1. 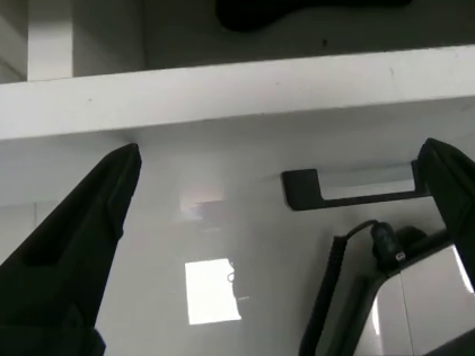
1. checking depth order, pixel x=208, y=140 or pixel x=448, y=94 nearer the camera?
Pixel x=448, y=94
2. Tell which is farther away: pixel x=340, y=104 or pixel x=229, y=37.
Pixel x=229, y=37
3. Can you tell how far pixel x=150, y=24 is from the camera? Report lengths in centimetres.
About 28.9 cm
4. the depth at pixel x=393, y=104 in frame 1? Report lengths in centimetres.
About 11.2 cm
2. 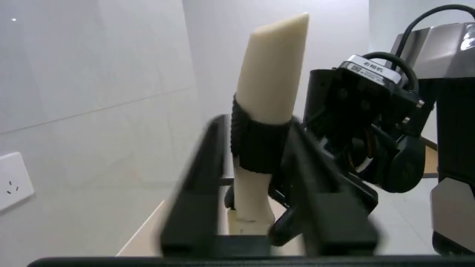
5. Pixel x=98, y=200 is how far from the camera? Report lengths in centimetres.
About 53.4 cm
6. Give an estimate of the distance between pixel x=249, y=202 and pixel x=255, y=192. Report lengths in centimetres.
About 0.7 cm
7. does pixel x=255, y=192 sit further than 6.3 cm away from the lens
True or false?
True
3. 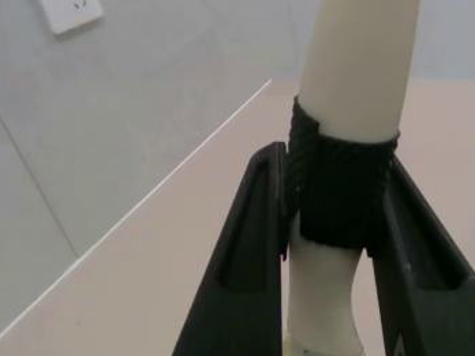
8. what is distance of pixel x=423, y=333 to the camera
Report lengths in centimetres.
About 6.2 cm
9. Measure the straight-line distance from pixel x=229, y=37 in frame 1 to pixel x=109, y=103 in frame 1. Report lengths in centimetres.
About 20.2 cm
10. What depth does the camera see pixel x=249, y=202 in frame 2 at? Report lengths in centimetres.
About 10.3 cm
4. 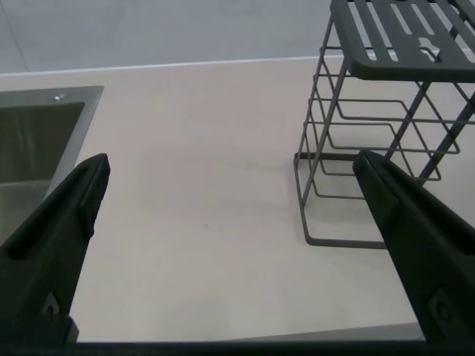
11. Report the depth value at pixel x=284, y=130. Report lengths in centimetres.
About 51.2 cm
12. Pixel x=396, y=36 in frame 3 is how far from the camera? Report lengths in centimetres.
About 7.0 cm
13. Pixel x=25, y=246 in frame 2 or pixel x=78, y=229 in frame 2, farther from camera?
Pixel x=78, y=229 in frame 2
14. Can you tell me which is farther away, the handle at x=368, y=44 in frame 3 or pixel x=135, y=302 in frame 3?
Pixel x=135, y=302 in frame 3
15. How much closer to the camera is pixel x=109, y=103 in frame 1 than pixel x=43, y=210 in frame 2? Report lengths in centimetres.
29.9 cm
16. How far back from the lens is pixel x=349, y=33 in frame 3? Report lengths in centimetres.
About 7.1 cm
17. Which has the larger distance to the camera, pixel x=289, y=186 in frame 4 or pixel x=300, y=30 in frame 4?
Pixel x=300, y=30 in frame 4
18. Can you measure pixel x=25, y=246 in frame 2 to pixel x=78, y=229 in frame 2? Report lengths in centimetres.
About 10.0 cm
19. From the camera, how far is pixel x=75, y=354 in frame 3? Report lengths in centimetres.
About 48.9 cm
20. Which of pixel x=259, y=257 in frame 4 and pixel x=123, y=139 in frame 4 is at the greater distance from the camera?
Pixel x=123, y=139 in frame 4
